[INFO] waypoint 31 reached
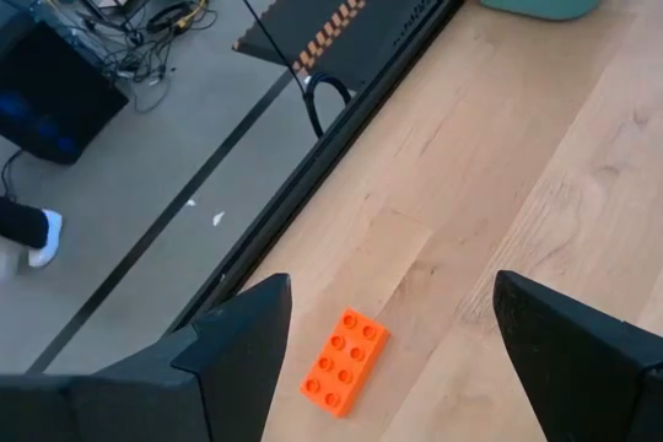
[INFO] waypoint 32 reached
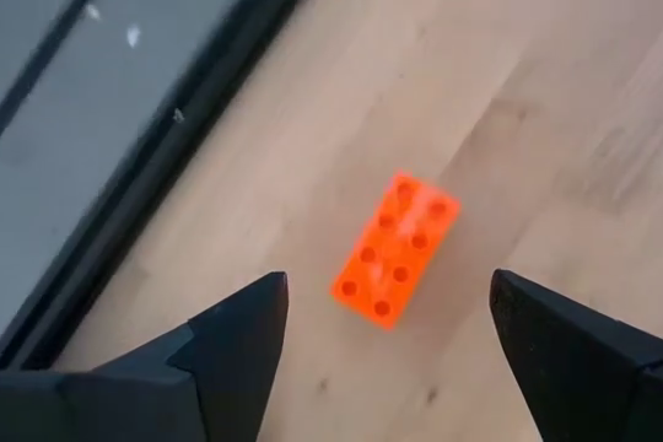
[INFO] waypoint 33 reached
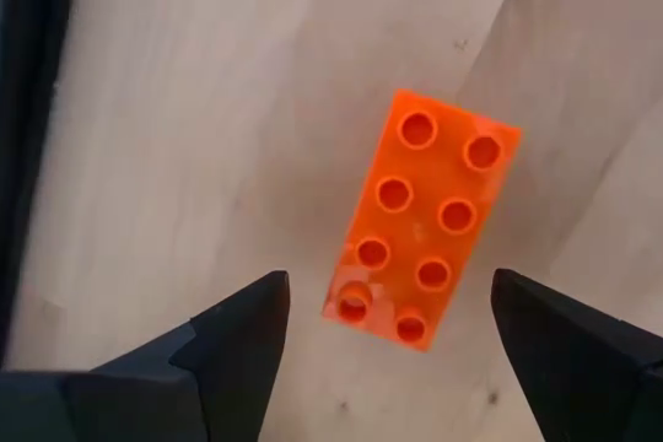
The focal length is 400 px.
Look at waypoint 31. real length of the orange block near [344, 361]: 6.3 centimeters
